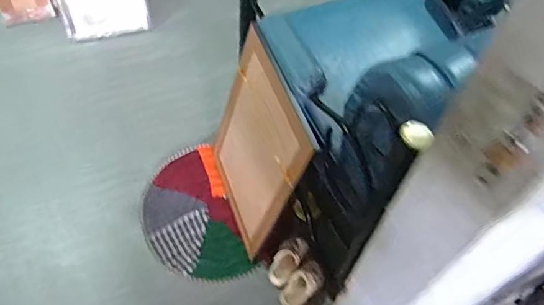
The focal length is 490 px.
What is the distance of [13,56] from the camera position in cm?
201.7

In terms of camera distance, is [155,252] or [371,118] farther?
[155,252]

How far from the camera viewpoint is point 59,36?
2.053 meters

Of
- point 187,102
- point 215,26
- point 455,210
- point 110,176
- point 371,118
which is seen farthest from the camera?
point 215,26

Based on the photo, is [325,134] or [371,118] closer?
[371,118]

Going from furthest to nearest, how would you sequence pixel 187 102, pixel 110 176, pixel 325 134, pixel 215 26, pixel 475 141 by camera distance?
pixel 215 26
pixel 187 102
pixel 110 176
pixel 325 134
pixel 475 141

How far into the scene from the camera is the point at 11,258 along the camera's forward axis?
1473mm

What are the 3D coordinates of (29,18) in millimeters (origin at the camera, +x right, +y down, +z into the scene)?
(-1007, -556, 2043)

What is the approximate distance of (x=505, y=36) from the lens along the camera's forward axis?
1.572 feet

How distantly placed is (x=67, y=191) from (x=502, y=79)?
1443 mm

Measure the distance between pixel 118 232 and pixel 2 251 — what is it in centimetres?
33.9

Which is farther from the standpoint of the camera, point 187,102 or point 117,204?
point 187,102

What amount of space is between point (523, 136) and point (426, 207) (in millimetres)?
261

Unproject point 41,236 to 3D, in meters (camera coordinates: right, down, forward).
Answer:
(-0.710, 0.260, 1.518)

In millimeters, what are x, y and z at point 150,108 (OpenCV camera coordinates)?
(-448, -161, 1815)

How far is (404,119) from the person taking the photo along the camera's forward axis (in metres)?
0.860

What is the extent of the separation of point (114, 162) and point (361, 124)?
0.983 meters

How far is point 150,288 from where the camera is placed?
4.714 feet

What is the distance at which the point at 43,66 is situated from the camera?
1.979 m

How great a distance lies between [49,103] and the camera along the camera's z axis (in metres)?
1.861

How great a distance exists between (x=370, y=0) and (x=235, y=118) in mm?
540

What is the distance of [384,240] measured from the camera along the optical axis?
0.898 m

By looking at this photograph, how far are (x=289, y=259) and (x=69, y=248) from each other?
671 millimetres
